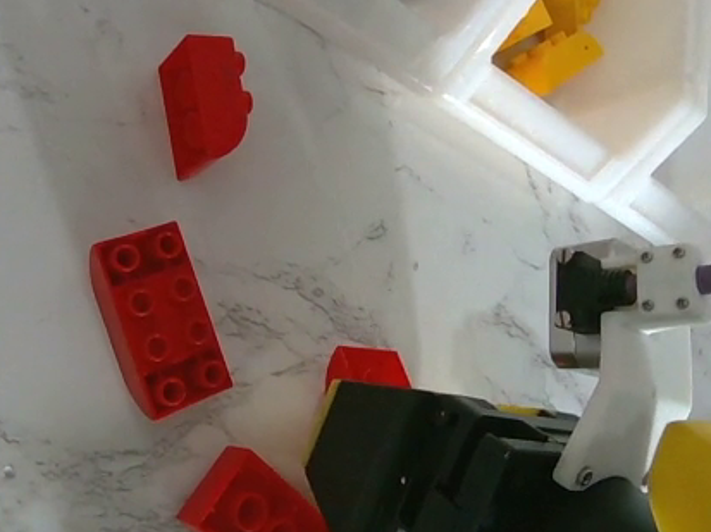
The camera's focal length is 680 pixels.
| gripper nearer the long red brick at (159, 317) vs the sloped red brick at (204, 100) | The long red brick. |
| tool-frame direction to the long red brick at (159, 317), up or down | Down. |
